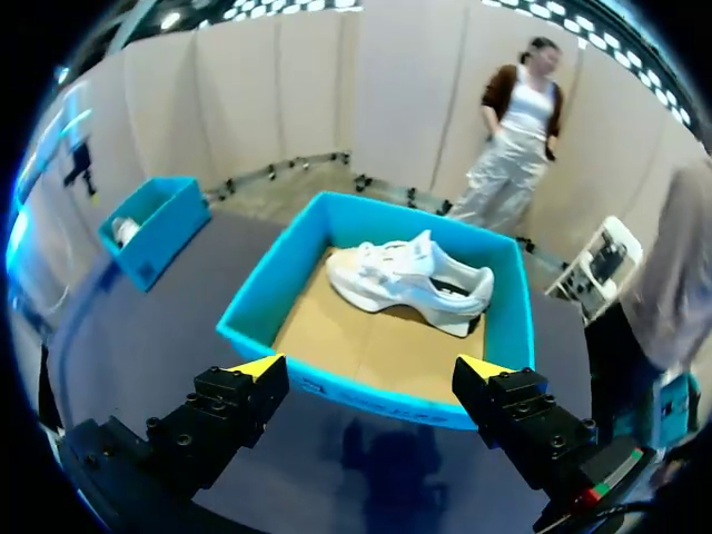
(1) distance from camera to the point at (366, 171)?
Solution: 210.2 cm
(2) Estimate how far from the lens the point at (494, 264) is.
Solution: 40.9 cm
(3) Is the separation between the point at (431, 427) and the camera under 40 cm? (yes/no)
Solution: Yes
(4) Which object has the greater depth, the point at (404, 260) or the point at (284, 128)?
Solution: The point at (284, 128)
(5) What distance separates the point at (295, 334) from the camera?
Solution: 37.2 cm
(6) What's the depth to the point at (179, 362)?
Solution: 30.7 cm
